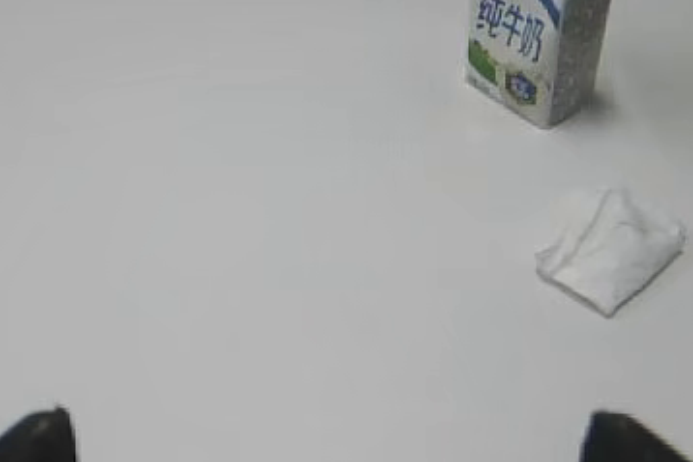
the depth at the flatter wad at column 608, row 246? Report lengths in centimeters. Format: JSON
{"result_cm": 42.8}
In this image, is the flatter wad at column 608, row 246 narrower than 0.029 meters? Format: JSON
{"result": false}
